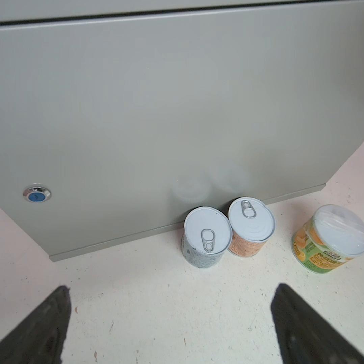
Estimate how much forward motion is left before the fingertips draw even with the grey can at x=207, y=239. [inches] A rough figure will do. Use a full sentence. Only counting the approach direction, the grey can at x=207, y=239 is forward of the fingertip plane by 8 inches.
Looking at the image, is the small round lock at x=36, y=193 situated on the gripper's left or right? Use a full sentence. To bring the tool in line with the small round lock at x=36, y=193, nudge it left.
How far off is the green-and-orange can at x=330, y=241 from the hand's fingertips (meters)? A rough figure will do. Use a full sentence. The straight-line distance between the gripper tips and the green-and-orange can at x=330, y=241 is 0.33 meters.
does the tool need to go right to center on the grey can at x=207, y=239 yes
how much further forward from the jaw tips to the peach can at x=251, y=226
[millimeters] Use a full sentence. Along the tool axis, the peach can at x=251, y=226 sits beyond the tool tip by 221 millimeters.
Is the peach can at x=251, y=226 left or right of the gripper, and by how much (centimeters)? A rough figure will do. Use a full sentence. The off-center distance of the peach can at x=251, y=226 from the gripper centerline is 13 centimeters to the right.
